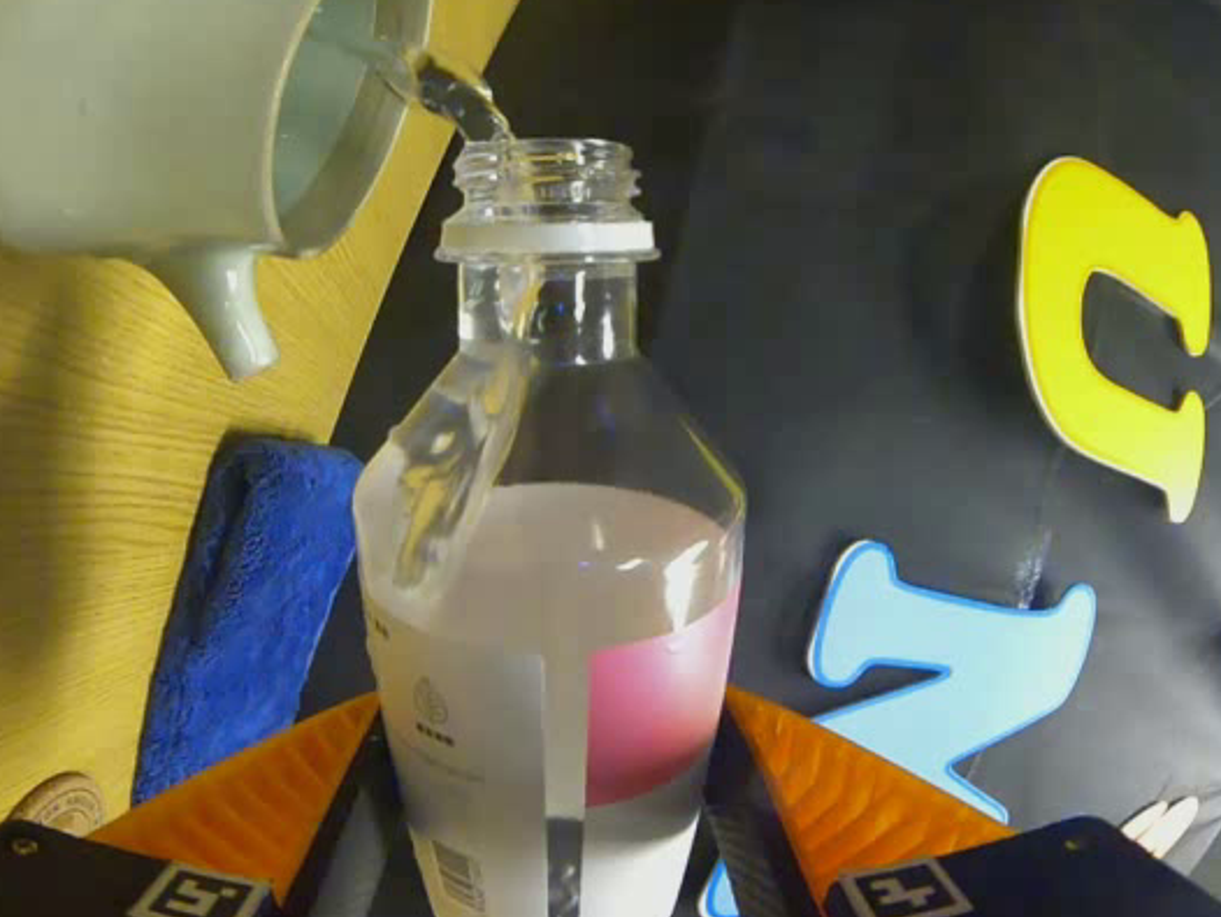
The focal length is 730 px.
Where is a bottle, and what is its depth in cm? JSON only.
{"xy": [546, 493], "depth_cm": 9.1}
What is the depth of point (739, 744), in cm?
11.2
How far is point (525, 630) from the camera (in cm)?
8.5
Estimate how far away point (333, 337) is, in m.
0.407
